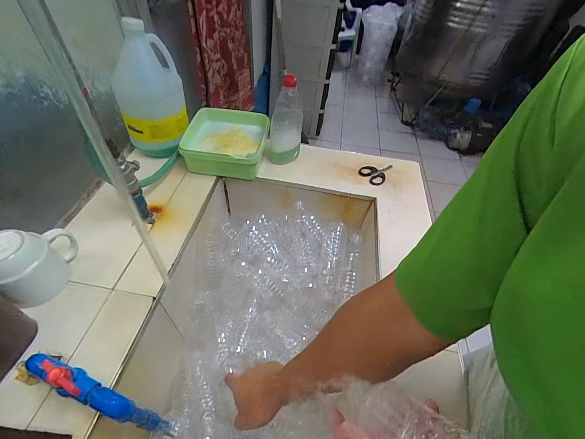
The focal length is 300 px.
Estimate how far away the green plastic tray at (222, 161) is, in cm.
75.0
